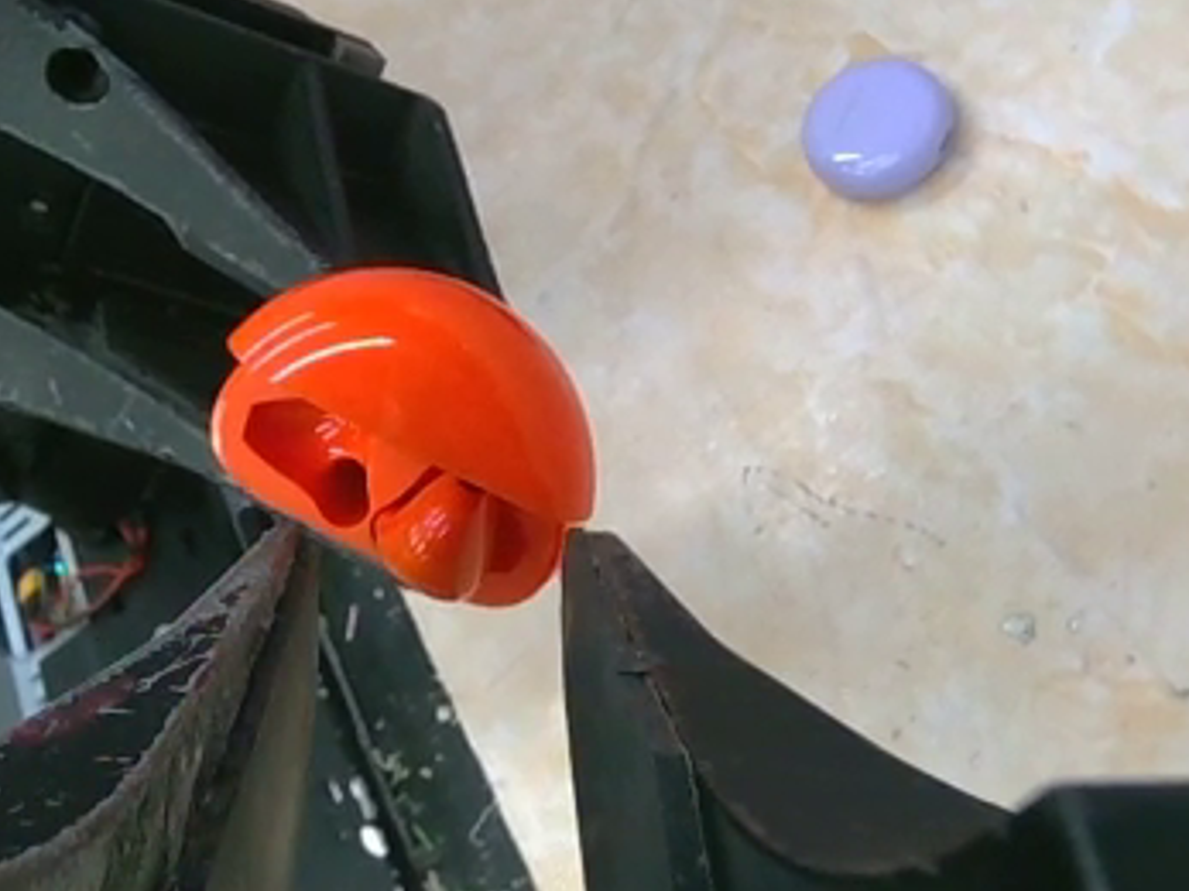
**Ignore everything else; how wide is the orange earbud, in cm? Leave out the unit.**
4.6

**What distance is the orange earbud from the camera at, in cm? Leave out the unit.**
15.0

